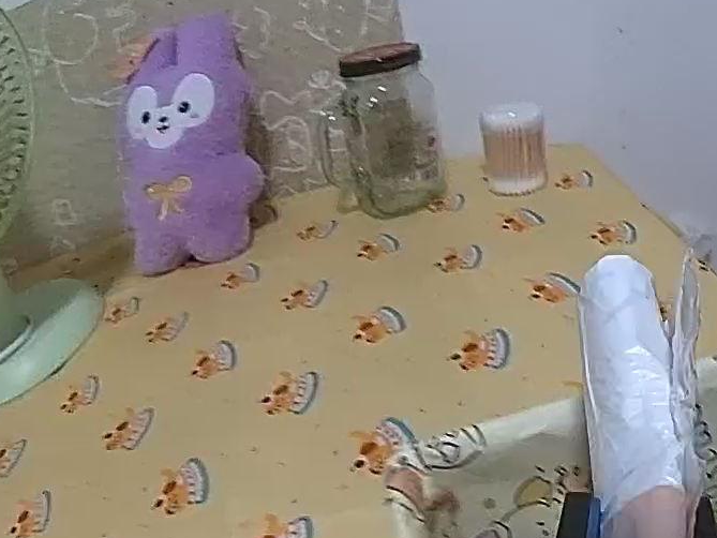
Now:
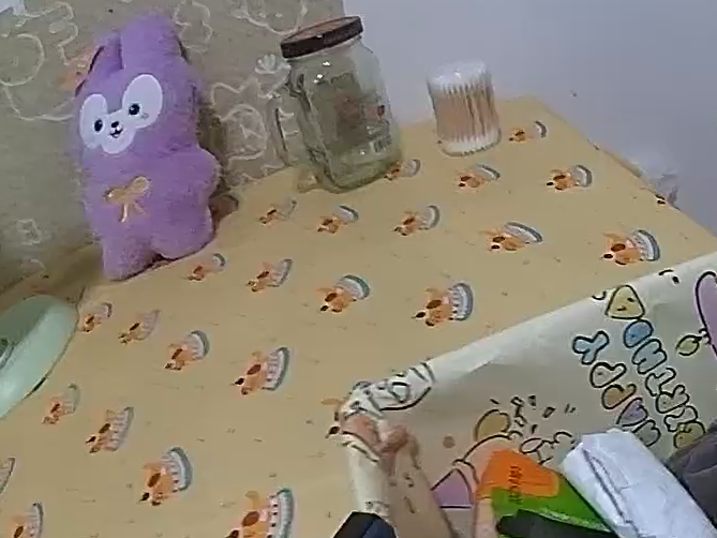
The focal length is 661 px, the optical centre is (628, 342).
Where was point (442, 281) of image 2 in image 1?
[480, 324]
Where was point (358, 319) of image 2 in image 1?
[392, 353]
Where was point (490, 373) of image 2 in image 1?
[539, 442]
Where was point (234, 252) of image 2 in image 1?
[269, 265]
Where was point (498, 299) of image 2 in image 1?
[536, 351]
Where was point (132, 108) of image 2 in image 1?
[182, 106]
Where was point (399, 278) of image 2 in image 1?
[436, 315]
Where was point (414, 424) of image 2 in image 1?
[457, 484]
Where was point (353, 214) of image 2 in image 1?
[393, 243]
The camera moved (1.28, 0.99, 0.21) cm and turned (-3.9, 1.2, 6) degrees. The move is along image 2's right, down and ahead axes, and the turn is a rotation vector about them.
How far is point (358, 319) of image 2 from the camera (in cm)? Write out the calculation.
In image 1: (392, 353)
Lens distortion: too large to triangulate
Depth: about 37.5 cm
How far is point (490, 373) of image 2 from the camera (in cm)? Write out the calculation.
In image 1: (539, 442)
Lens distortion: small
With the camera's turn undone = (539, 442) rotated by (3.9, -1.2, -6) degrees = (534, 406)
Parallax in x = 534 - 490 = 44 px
Pixels from centre = 534 - 628 = -94 px
Depth = (focal length * move right - pixels from centre * move ahead) / parallax = (661 * 1.28 - (-94) * 0.21) / 44 = (846.08 - (-19.74)) / 44 = 865.82 / 44 = 19.7 cm
